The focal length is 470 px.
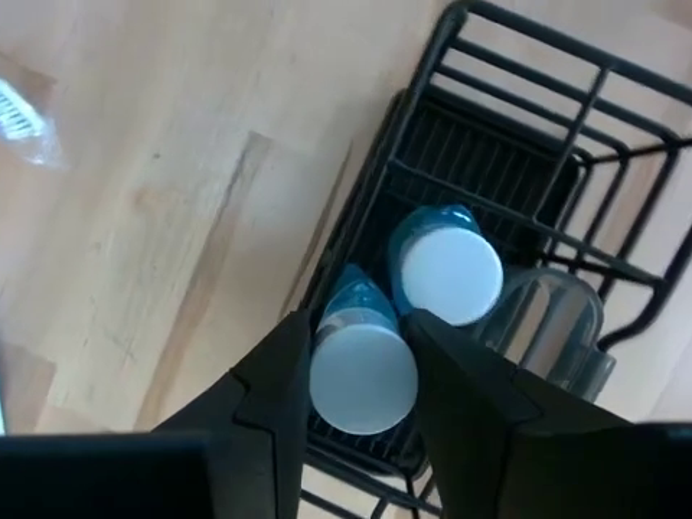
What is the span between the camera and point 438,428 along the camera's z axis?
0.281 ft

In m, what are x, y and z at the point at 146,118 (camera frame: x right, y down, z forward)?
(-0.087, -0.061, 0.198)

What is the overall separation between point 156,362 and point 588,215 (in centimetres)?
20.5

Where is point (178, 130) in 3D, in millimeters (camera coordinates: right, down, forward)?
(-73, -56, 199)

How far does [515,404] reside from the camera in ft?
0.217

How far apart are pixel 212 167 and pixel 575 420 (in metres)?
0.176

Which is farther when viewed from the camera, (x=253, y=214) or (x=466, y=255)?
(x=253, y=214)

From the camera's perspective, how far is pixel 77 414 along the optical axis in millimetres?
216

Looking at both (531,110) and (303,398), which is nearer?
(303,398)

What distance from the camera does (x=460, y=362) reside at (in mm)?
80

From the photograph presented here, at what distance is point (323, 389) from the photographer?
0.093 m

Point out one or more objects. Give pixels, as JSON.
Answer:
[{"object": "clear cup", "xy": [555, 330]}]

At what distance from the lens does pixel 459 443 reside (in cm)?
7.8

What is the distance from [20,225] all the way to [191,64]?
0.347ft

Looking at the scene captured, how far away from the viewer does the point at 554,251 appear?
20.2cm

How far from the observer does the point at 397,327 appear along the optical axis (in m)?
0.102

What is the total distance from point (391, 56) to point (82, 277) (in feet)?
0.550

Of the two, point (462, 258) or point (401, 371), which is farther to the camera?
point (462, 258)
